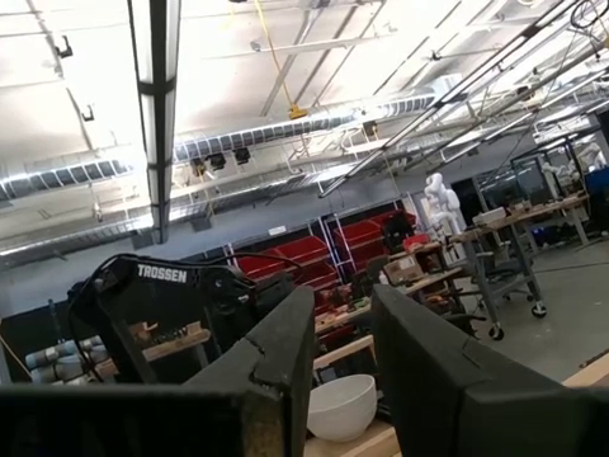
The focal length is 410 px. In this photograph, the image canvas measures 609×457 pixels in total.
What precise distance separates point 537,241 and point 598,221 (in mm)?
888

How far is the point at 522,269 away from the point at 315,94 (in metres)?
2.701

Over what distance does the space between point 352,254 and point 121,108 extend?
2.939 meters

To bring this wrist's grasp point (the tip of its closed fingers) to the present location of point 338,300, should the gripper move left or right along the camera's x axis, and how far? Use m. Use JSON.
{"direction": "right", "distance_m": 0.286}

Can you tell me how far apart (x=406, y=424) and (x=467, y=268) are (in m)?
3.846

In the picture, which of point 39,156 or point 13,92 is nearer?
point 13,92

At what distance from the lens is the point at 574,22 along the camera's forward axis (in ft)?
12.454

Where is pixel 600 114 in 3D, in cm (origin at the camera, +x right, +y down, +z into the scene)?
(320.5, -122.9, 441.3)

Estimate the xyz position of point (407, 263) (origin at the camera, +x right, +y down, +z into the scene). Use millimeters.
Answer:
(942, 319, 3740)

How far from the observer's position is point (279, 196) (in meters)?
5.295

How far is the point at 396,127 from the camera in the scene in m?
5.391

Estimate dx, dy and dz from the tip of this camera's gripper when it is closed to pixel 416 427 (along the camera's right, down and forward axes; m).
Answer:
(0.011, 0.018, -0.034)

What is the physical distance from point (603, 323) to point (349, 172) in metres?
3.140

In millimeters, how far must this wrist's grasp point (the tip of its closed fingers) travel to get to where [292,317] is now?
29

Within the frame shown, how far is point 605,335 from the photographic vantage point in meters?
2.783

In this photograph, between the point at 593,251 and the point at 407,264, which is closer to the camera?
the point at 407,264

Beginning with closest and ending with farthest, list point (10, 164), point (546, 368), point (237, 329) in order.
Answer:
point (237, 329)
point (546, 368)
point (10, 164)

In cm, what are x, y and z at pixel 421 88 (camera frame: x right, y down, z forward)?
(132.6, -158.6, 463.3)

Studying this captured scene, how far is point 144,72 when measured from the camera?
2.192m

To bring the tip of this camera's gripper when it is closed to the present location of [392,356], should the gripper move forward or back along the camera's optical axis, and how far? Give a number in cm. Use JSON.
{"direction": "back", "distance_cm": 2.2}

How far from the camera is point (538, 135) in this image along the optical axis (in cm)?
564.7

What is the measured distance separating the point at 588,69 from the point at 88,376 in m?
6.123

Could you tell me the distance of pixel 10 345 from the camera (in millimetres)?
3850

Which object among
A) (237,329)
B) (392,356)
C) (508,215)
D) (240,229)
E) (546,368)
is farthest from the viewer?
(240,229)

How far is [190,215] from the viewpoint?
506.4 cm

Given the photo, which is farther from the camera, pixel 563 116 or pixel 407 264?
pixel 563 116

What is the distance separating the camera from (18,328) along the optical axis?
391.8 centimetres
